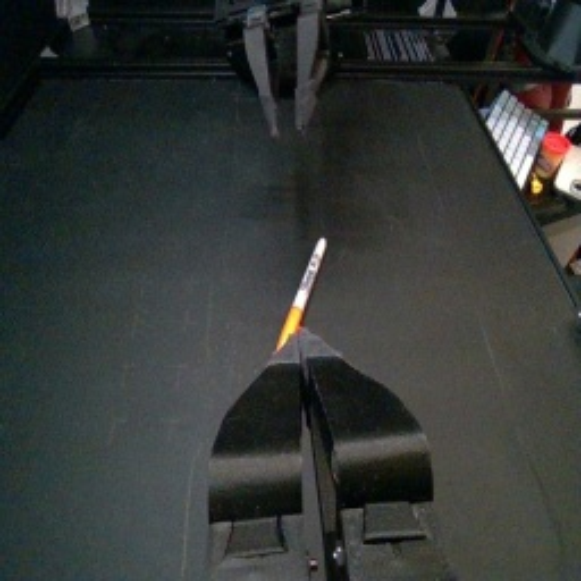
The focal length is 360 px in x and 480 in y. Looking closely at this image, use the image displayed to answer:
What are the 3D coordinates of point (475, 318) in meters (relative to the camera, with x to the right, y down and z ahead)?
(0.176, 0.017, 0.336)

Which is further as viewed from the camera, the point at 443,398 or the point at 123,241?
the point at 123,241

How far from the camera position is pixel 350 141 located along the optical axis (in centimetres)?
46.0

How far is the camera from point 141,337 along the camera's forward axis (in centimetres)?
31.7

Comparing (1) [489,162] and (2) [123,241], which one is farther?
(1) [489,162]

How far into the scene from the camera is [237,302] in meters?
0.338

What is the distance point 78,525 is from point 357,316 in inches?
10.01

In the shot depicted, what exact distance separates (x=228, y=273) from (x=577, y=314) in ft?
1.114

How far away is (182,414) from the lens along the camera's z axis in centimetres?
28.8

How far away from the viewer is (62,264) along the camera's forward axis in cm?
35.4

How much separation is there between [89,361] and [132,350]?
0.121ft

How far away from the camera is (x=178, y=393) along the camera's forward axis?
0.295 m

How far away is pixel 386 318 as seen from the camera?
33.4 centimetres

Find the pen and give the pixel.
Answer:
(302, 291)

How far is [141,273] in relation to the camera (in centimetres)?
35.0

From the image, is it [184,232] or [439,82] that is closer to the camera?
[184,232]

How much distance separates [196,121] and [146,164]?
85mm

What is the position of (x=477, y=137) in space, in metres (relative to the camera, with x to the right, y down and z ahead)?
(0.248, -0.156, 0.465)
